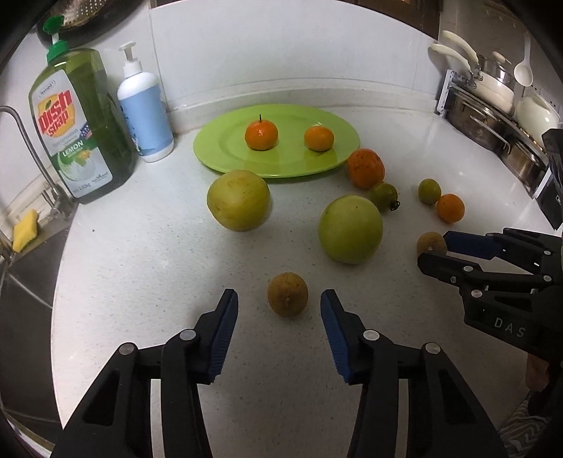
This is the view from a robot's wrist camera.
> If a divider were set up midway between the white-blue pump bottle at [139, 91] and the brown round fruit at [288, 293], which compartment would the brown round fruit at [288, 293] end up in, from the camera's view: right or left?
right
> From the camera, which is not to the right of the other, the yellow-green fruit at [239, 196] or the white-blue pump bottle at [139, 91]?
the white-blue pump bottle
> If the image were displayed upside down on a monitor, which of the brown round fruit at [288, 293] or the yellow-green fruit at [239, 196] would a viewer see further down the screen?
the yellow-green fruit
